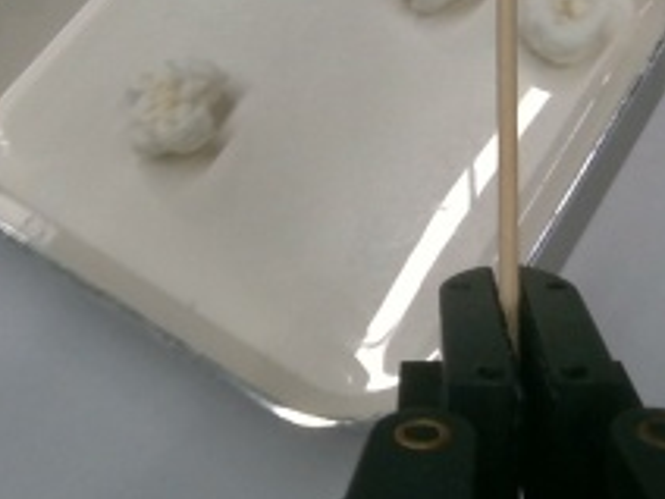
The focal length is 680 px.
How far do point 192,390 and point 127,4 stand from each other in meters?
0.11

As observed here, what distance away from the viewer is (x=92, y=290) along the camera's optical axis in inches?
5.88

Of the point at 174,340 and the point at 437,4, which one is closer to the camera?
the point at 174,340

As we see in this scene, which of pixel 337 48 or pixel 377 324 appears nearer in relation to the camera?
pixel 377 324

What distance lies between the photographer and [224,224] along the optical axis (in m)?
0.17

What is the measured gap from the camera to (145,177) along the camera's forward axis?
0.18 meters

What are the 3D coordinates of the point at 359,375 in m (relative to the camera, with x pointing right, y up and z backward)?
(0.006, -0.027, -0.149)

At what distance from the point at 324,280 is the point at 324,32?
69 mm

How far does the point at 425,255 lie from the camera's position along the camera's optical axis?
0.16 m

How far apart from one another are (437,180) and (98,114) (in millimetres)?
89

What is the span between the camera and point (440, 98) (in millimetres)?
171

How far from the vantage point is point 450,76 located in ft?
0.56

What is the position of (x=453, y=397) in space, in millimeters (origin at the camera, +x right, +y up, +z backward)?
(13, -16, -73)

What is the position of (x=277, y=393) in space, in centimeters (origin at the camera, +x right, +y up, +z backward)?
(-1.1, -3.0, -14.1)

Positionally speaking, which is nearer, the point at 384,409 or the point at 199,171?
the point at 384,409

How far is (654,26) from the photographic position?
0.521 ft

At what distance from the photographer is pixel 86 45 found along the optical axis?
0.20 m

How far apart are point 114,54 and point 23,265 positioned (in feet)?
0.20

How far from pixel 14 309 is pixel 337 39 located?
10.3cm

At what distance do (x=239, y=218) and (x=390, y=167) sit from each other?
0.04 metres

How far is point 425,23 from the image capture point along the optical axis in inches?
7.07
